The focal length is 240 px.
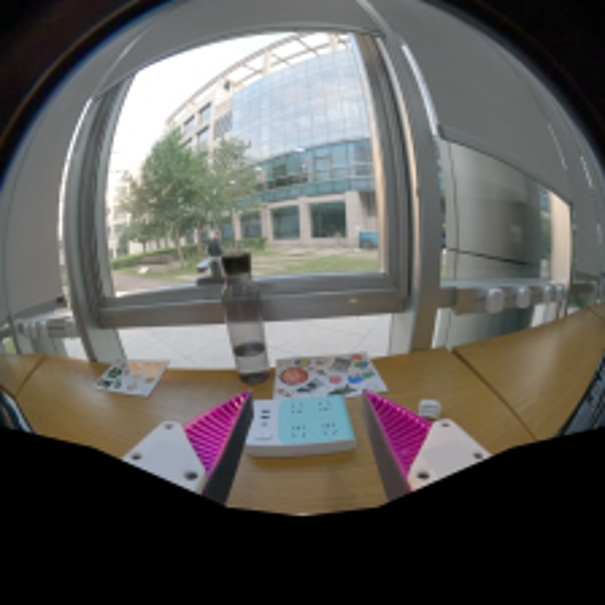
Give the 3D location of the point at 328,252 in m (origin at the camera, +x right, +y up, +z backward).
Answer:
(0.058, 0.113, -0.534)

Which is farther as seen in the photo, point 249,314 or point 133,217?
point 133,217

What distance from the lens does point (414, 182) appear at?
0.394 meters

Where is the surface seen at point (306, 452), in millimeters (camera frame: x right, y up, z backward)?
(5, -192, -257)

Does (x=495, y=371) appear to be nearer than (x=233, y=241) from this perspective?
Yes

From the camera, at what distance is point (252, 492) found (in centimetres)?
20.3

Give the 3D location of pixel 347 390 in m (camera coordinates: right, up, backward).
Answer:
(0.078, -0.156, -0.392)

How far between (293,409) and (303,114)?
2.003 ft

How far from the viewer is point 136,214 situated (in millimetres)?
480

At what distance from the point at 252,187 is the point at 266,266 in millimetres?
187

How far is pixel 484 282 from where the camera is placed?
551mm

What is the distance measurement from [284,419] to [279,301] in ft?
0.863

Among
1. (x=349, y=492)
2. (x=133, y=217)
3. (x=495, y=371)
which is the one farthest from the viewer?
(x=133, y=217)

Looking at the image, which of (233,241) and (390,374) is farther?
(233,241)

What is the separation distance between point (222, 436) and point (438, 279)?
19.56 inches

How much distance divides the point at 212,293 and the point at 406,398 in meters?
0.454

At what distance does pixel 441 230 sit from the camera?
1.362ft

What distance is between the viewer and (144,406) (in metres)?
0.337

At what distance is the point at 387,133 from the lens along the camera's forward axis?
1.364 ft

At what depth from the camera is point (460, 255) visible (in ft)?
3.582

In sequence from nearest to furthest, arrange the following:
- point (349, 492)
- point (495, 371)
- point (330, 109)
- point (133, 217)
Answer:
1. point (349, 492)
2. point (495, 371)
3. point (330, 109)
4. point (133, 217)

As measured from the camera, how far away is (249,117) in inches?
16.81

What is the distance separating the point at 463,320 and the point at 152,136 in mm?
1308
